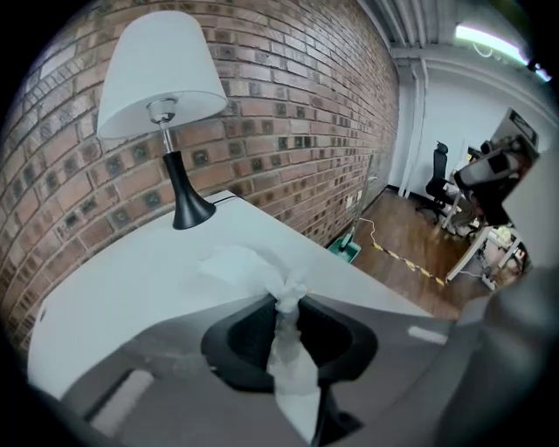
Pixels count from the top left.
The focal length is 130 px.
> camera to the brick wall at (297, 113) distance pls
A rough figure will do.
About 41 cm.
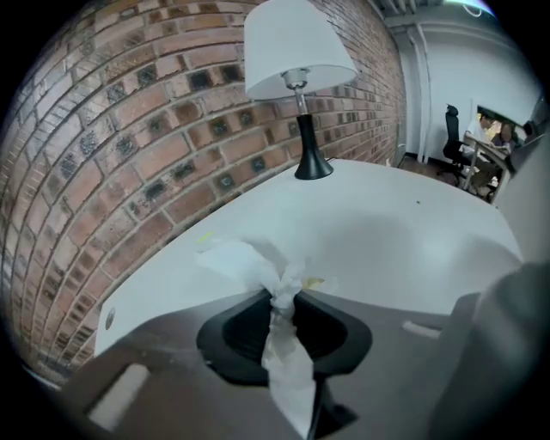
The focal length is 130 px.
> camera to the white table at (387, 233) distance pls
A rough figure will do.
About 13 cm.
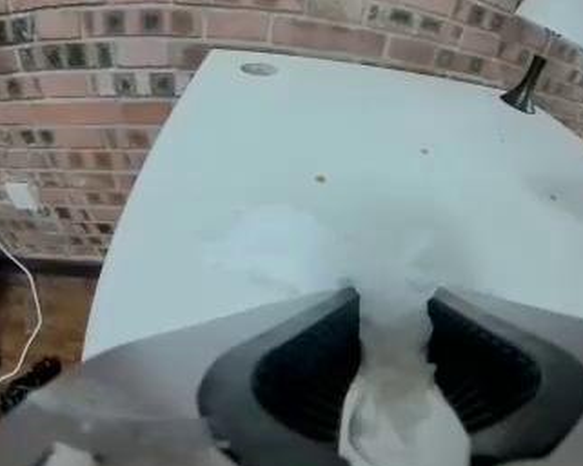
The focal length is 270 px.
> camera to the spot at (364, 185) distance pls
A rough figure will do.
About 24 cm.
